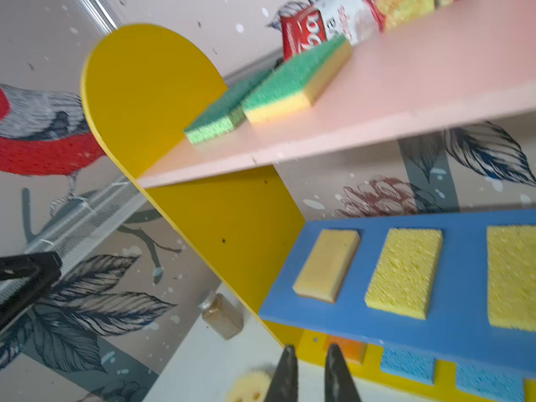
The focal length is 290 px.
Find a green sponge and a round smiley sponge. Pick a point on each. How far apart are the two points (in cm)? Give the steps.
Green sponge: pixel (288, 93), depth ≈ 22.8 cm
Round smiley sponge: pixel (245, 397), depth ≈ 48.7 cm
Difference across the image ≈ 41.0 cm
Depth difference = 48.7 − 22.8 = 25.9 cm
Straight-line distance = √(difference across the image² + depth difference²) = √(41.0² + 25.9²) = 48.5 cm
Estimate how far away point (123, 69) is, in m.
0.330
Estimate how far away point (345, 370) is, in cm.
8.0
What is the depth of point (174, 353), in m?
0.763
